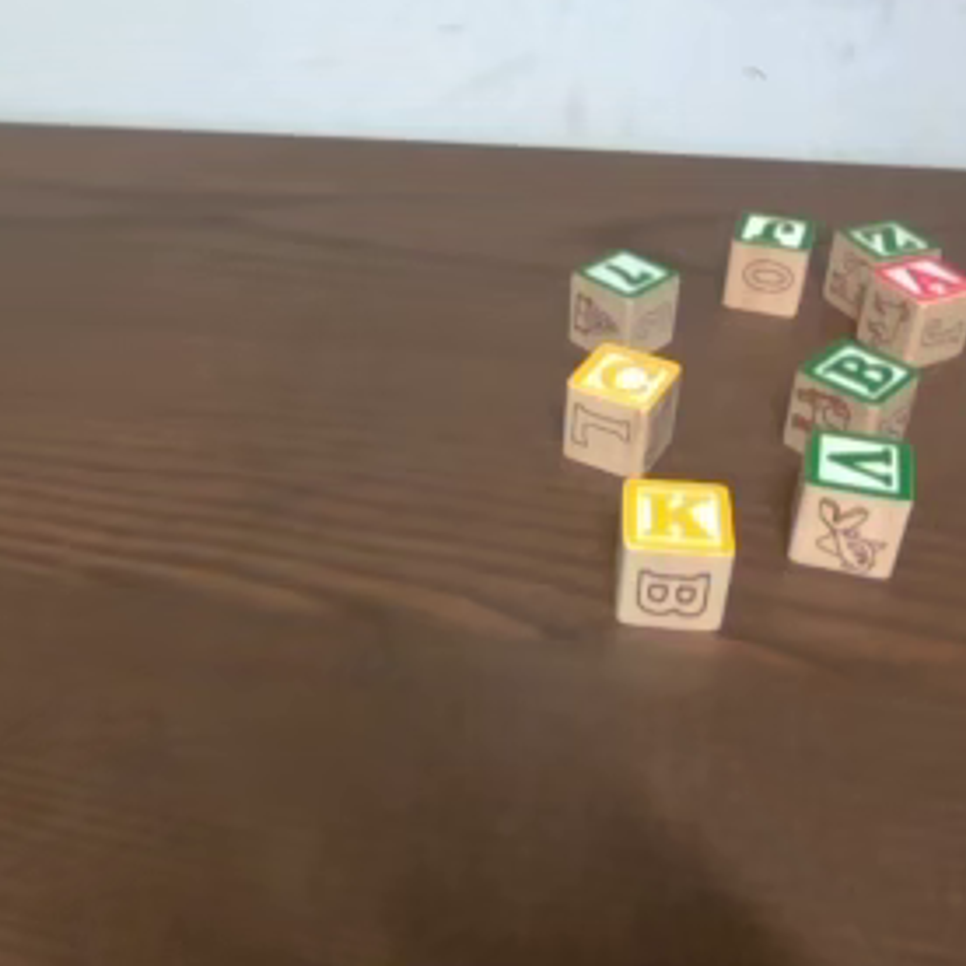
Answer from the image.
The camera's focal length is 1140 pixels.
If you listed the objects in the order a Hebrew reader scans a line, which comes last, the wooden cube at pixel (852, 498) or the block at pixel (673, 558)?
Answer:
The block.
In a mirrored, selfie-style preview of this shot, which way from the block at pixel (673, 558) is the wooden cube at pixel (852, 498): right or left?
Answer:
Left.
